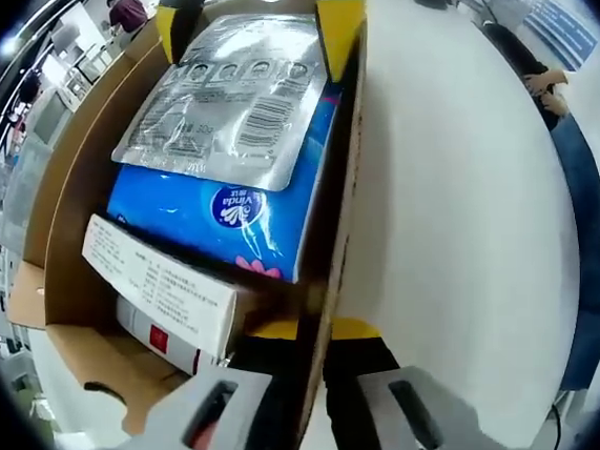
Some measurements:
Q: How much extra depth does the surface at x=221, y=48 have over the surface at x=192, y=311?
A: Roughly 43 mm farther from the camera.
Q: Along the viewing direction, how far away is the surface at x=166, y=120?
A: Somewhere near 104 mm.
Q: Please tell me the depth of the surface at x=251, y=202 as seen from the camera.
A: Its depth is about 84 mm.
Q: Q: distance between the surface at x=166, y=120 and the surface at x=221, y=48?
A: Around 68 mm.
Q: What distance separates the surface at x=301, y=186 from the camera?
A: That's 84 mm.
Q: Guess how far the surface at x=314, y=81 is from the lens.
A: It's 94 mm away.
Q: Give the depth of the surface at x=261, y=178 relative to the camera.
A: That's 85 mm.
